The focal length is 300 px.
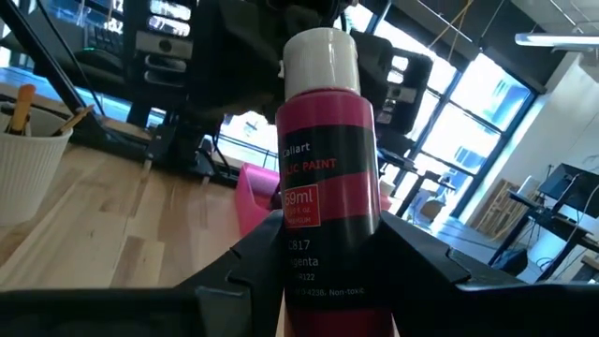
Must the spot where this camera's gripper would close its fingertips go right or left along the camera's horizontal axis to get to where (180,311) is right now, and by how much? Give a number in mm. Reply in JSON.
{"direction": "left", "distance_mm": 25}

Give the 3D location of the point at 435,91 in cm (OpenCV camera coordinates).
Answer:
(169.2, -100.6, 394.1)

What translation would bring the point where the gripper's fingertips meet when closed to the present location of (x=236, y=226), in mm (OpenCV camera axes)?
(-125, 76, 394)

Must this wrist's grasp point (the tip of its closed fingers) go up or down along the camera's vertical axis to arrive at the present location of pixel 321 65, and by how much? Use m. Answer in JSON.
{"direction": "up", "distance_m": 0.051}

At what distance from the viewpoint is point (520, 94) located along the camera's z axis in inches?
159.63

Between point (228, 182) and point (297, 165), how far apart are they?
55.7cm

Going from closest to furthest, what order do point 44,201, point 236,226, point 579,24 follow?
point 44,201
point 236,226
point 579,24

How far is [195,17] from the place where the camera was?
0.499 feet

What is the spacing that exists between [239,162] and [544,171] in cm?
459.4

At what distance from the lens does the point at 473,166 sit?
168.18 inches

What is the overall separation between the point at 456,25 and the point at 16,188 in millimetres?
4267

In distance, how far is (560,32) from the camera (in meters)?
3.570

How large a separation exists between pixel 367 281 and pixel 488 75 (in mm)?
4699

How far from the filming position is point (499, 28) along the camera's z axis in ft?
12.005

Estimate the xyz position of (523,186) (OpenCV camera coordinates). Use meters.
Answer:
(2.258, 0.188, 3.124)

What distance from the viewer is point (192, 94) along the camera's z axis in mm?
166

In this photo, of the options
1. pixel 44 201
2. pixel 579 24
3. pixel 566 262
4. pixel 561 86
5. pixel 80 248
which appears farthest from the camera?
pixel 561 86

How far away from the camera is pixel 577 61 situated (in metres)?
3.702

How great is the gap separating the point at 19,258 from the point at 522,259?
383.3 cm

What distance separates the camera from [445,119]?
4088 millimetres

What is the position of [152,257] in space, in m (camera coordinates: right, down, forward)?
(-0.182, 0.106, 0.358)

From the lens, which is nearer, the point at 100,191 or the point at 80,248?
the point at 80,248

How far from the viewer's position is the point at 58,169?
1.403 feet

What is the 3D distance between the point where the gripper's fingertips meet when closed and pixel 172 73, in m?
0.129

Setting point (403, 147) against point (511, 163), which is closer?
point (403, 147)

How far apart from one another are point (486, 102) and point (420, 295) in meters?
4.752

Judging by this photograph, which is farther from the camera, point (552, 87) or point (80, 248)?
point (552, 87)
